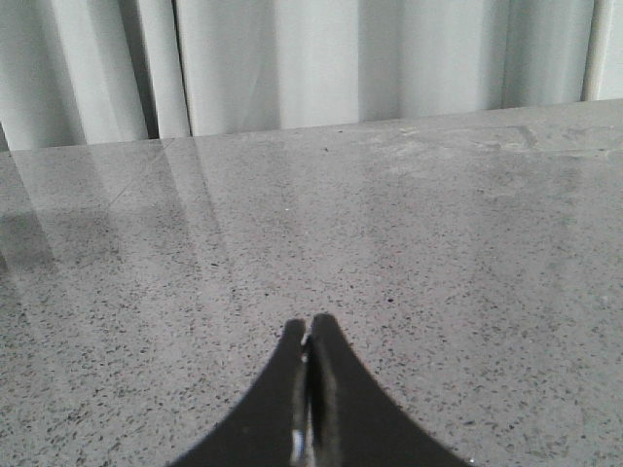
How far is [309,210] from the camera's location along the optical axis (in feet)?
1.327

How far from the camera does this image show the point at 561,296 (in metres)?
0.269

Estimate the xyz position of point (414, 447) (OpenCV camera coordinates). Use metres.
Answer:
(0.014, 0.030, 0.064)

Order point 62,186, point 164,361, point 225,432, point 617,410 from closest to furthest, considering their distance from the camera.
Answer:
point 225,432, point 617,410, point 164,361, point 62,186

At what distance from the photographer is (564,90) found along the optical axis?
0.645 metres

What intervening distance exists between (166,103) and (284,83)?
160mm

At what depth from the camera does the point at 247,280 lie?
31.1 centimetres

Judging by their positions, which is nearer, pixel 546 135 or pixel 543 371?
pixel 543 371

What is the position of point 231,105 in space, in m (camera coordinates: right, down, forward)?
(-0.104, -0.158, 0.651)

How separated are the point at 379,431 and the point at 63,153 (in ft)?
2.190

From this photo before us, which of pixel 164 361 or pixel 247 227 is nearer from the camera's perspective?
pixel 164 361

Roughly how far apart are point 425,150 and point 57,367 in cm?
40.4

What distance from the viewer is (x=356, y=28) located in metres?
0.600

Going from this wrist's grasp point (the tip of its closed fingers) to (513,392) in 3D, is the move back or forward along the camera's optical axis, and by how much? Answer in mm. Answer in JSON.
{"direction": "forward", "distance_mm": 94}

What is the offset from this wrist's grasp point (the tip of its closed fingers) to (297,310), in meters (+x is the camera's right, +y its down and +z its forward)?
(-0.009, 0.019, 0.161)

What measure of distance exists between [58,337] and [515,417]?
0.785 feet

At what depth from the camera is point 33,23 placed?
0.631m

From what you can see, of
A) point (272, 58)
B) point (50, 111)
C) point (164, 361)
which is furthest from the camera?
point (50, 111)

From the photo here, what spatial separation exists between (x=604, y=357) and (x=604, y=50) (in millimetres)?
536

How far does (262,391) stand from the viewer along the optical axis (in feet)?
0.263

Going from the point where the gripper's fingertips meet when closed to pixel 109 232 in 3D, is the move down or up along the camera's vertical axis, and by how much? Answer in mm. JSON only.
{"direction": "up", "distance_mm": 24}

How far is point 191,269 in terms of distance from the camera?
13.08 inches

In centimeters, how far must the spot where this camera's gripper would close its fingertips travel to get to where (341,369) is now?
3.0

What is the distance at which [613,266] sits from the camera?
290 millimetres

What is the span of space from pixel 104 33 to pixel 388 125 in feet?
1.235

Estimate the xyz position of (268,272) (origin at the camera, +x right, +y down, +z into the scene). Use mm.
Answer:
(-27, 34, 318)

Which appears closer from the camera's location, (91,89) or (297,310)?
(297,310)
